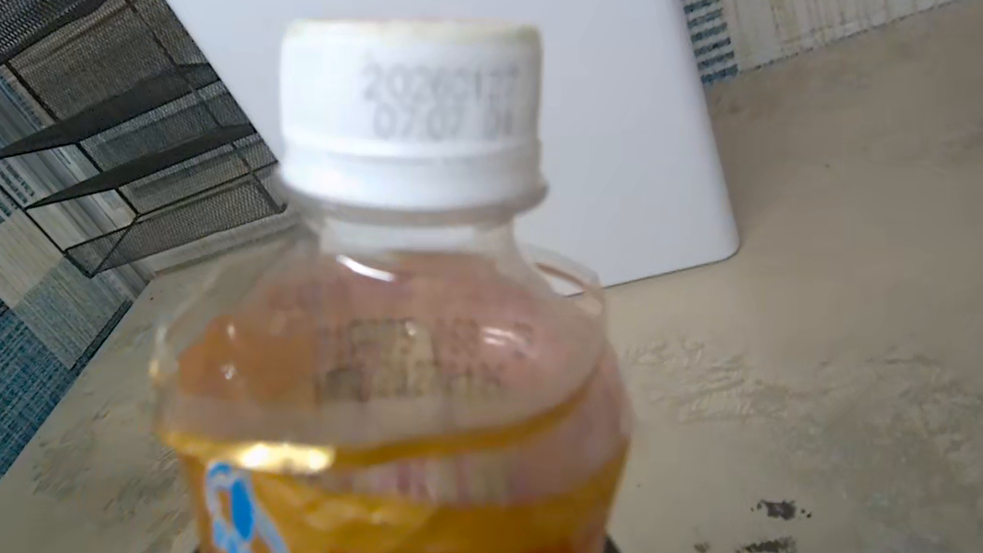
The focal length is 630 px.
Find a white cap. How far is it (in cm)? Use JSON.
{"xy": [408, 98], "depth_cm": 6.3}
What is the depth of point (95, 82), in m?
0.771
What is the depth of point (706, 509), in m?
0.307
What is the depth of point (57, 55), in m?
0.761
